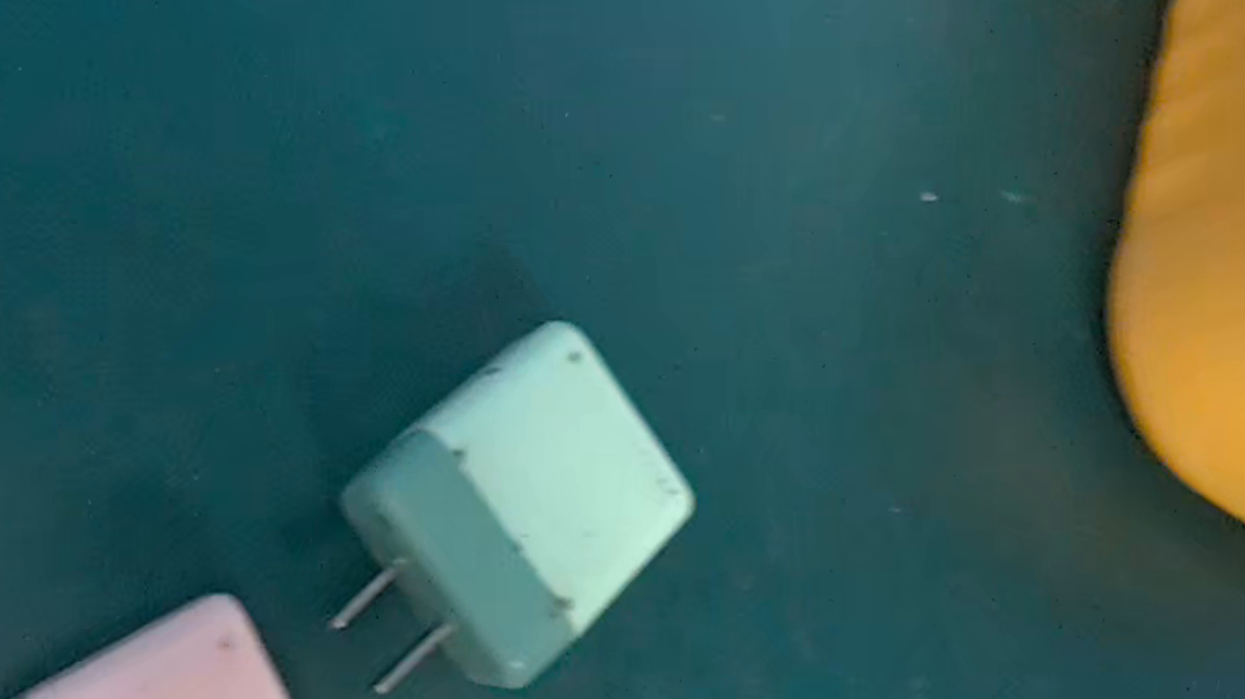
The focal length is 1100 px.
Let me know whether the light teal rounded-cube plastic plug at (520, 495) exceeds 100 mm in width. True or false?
false
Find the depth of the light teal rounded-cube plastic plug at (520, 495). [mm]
175 mm
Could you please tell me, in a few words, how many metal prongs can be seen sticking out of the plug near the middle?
Two metal prongs
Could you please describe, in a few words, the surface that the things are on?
A plain, dark teal surface
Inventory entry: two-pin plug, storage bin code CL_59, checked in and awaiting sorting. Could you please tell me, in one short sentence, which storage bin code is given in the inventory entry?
The storage bin code is CL_59.
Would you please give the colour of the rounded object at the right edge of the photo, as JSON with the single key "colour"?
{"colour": "orange-yellow"}
